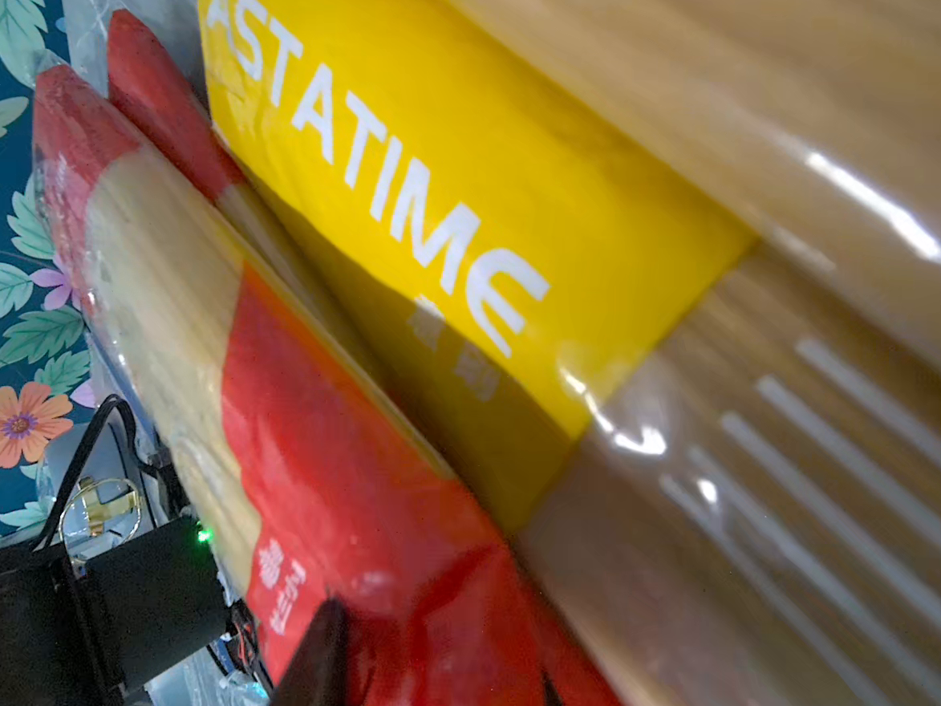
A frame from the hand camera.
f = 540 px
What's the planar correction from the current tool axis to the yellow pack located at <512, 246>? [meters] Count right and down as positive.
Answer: (+0.017, -0.058)
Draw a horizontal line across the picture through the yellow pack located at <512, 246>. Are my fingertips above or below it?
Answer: below
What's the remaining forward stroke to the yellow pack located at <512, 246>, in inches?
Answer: 0.7
